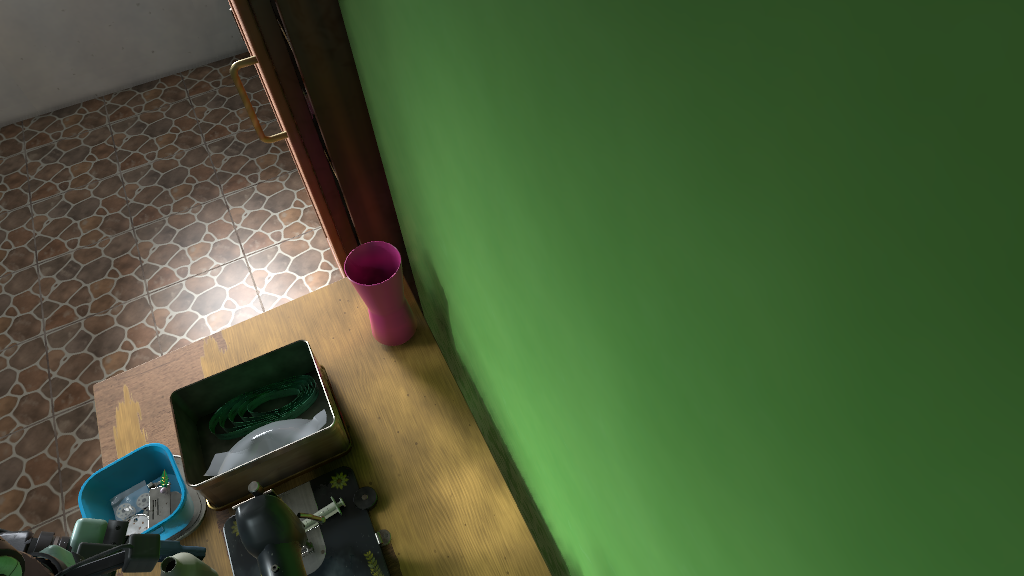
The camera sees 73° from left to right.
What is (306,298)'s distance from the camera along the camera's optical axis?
1.148 m

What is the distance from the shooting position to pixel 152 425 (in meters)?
1.023

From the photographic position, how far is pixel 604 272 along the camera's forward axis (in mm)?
363

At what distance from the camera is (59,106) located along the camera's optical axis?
271.1 centimetres

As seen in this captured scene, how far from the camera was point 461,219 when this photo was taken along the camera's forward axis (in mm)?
659

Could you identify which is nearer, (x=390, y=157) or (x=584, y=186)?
(x=584, y=186)

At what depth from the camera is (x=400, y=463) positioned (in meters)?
0.968

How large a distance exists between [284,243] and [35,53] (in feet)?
4.178

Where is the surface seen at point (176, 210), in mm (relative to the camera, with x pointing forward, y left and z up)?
(2354, 1139, 263)

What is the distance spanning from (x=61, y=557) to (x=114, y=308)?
174.5 centimetres

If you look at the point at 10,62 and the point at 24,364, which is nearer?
the point at 24,364

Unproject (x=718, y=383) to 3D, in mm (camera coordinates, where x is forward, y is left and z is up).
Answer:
(290, -86, -40)

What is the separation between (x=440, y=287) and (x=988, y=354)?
85.8cm

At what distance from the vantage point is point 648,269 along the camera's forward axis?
31.1 cm

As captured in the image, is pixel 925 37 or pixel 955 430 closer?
pixel 925 37

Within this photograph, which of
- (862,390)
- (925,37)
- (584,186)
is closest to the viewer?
(925,37)

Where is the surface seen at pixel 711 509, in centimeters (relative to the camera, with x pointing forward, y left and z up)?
(35.3, -10.2, -11.3)

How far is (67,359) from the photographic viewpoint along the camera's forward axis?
6.612 feet

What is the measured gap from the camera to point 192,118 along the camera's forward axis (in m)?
2.642

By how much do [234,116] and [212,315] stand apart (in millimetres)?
933

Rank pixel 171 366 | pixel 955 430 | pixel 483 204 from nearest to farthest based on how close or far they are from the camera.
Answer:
1. pixel 955 430
2. pixel 483 204
3. pixel 171 366

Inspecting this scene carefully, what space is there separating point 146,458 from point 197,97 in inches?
84.91

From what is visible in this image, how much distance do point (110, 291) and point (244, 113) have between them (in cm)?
86.4
